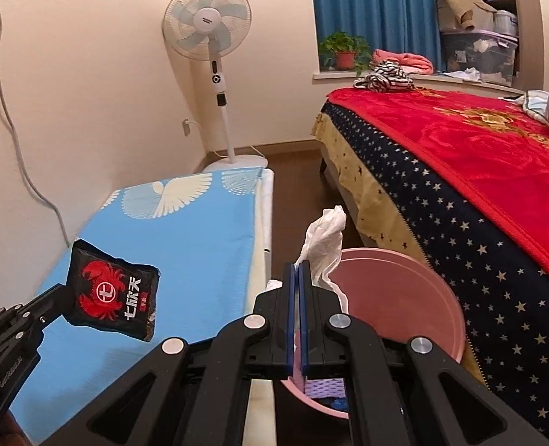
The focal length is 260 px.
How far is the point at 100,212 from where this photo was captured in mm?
590

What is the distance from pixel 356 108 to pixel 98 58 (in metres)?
0.805

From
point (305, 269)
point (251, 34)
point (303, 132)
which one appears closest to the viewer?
point (305, 269)

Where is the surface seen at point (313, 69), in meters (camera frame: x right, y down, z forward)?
(0.223, -0.930, 1.387)

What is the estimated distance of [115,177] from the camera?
2.304 feet

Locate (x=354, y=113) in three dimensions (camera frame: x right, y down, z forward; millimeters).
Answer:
(224, -307, 670)

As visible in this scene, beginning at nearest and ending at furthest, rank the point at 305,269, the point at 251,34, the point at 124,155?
the point at 305,269 < the point at 124,155 < the point at 251,34

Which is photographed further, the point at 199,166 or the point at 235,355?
the point at 199,166

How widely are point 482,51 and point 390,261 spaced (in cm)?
215.3

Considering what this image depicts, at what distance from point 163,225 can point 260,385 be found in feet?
1.279

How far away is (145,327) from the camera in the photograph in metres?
0.198

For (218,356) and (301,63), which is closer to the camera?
(218,356)

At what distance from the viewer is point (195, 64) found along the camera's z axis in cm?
134.6

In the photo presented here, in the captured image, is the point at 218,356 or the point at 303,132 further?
the point at 303,132

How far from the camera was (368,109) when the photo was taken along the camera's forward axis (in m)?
0.631

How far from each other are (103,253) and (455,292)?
1.275 feet

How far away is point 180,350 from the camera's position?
2.65 inches

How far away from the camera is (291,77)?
1.409 metres

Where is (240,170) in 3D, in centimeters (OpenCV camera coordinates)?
(-8.4, -12.9, 63.5)

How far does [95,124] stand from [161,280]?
1.769 ft

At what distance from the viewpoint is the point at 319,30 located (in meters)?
1.702

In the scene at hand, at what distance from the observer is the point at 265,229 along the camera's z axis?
447mm

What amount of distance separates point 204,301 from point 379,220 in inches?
14.77
